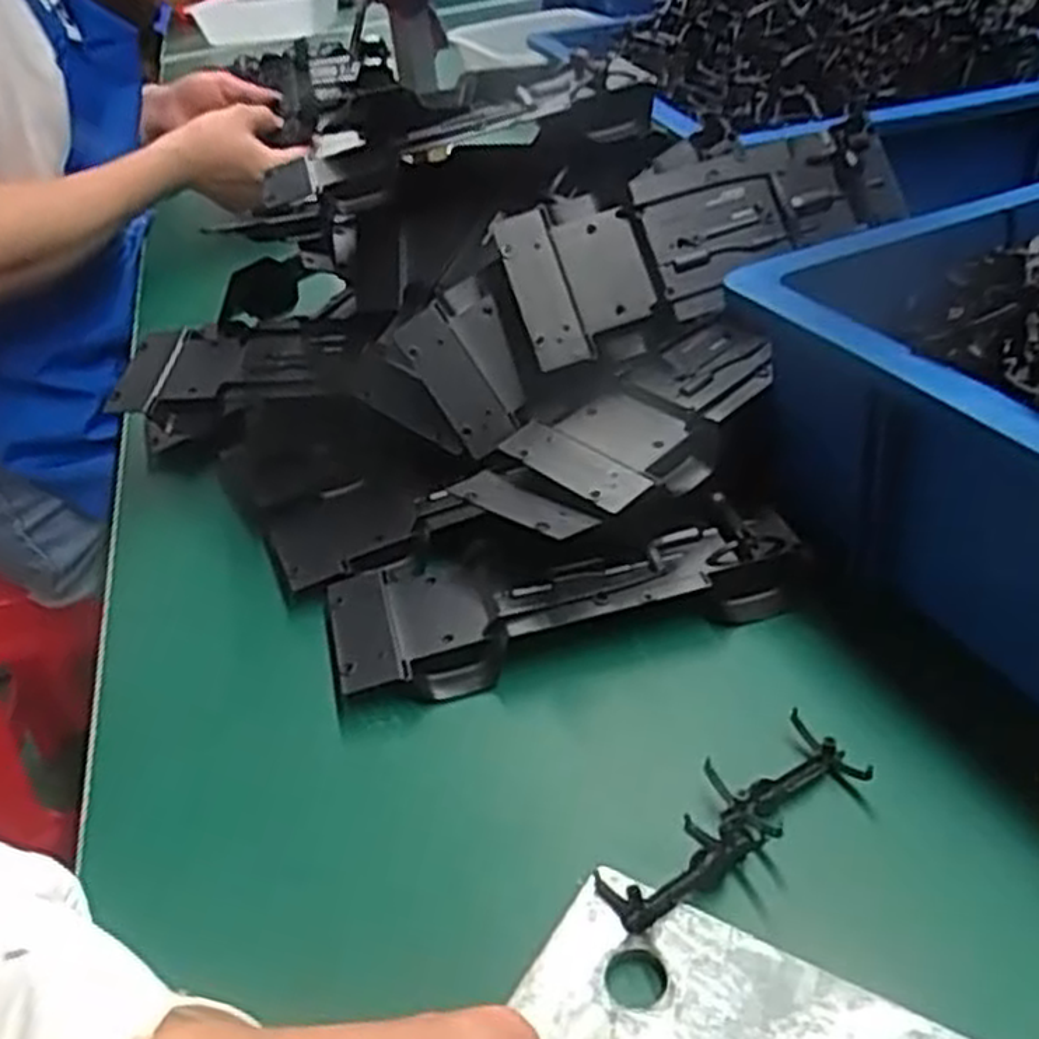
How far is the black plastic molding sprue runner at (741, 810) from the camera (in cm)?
32.5
